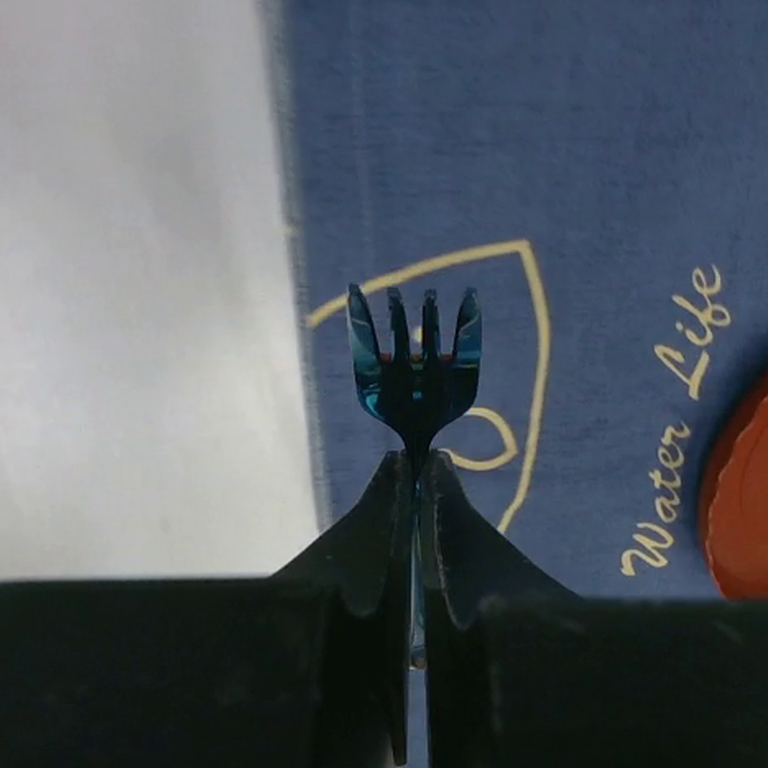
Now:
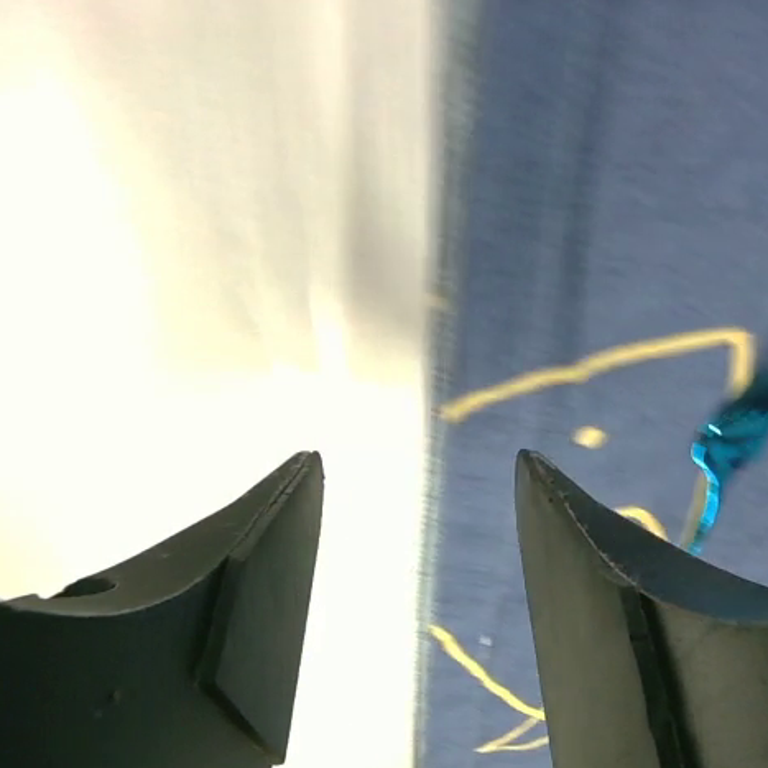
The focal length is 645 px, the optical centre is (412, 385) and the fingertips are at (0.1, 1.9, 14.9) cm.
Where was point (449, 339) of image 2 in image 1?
[301, 258]
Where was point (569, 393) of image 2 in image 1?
[402, 296]
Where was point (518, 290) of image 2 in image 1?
[344, 212]
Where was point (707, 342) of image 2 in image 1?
[497, 250]
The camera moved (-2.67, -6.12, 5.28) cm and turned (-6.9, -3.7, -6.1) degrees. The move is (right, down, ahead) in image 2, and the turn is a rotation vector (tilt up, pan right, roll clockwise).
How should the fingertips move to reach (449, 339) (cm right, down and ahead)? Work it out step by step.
In image 1: (301, 258)
Lens distortion: small
Corrected for the turn = (301, 258) rotated by (6.9, 3.7, 6.1) degrees = (359, 167)
Parallax in y = 167 - 339 = -172 px
Pixels from centre = 167 - 385 = -218 px
Depth = (focal length × move down - pixels from centre × move ahead) / parallax = (645 × (-6.12) - (-218) × 5.28) / (-172) = (-3947.4 - (-1151.04)) / (-172) = -2796.36 / (-172) = 16.3 cm
Right of the camera = (x - centre x) × depth / focal length = (449 - 412) × 16.3 / 645 = 0.9 cm
Down from the camera = (y - centre y) × depth / focal length = (339 - 385) × 16.3 / 645 = -1.2 cm
Offset = (right, down, depth) - fingertips = (0.9, -1.2, 16.3) - (0.1, 1.9, 14.9) = (0.8, -3.1, 1.4) cm
Between the fingers? no
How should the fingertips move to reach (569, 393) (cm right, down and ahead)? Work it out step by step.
In image 1: (402, 296)
Lens distortion: small
Corrected for the turn = (402, 296) rotated by (6.9, 3.7, 6.1) degrees = (458, 217)
Parallax in y = 217 - 393 = -176 px
Pixels from centre = 217 - 385 = -168 px
Depth = (focal length × move down - pixels from centre × move ahead) / parallax = (645 × (-6.12) - (-168) × 5.28) / (-176) = (-3947.4 - (-887.04)) / (-176) = -3060.36 / (-176) = 17.4 cm
Right of the camera = (x - centre x) × depth / focal length = (569 - 412) × 17.4 / 645 = 4.2 cm
Down from the camera = (y - centre y) × depth / focal length = (393 - 385) × 17.4 / 645 = 0.2 cm
Offset = (right, down, depth) - fingertips = (4.2, 0.2, 17.4) - (0.1, 1.9, 14.9) = (4.1, -1.7, 2.5) cm
Between the fingers? no
